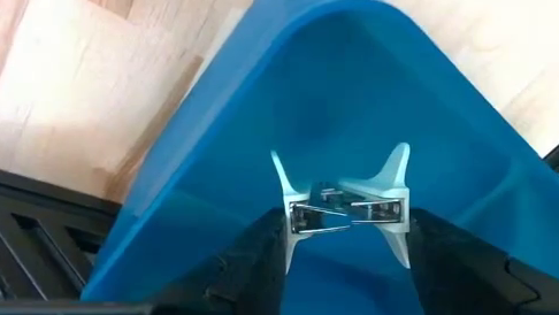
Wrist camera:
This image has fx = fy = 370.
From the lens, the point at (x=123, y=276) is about 12.3 cm away.
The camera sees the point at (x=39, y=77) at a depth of 14.0 cm.
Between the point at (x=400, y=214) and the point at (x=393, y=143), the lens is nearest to the point at (x=400, y=214).
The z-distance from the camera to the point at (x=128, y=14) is 13.0 cm.
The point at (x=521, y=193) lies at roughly 18.3 cm from the camera.
